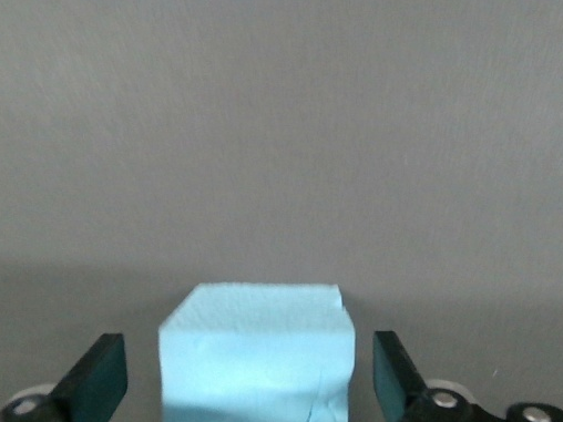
the block at pixel [254, 372] side-to-side offset: 3 mm to the right
